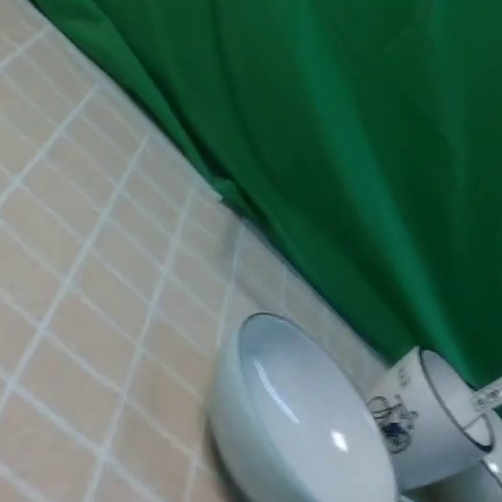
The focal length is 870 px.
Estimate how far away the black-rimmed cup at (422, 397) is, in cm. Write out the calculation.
True span ≈ 7.4 cm
Edge pixels: (406, 355), (452, 474)
Apparent span = √((452 - 406)² + (474 - 355)²) = 128 px
Depth = focal length × true span / apparent span = 870 × 7.4 / 128 = 50.3 cm
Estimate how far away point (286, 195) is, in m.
0.66
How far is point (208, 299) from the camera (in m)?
0.52
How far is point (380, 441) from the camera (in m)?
0.49
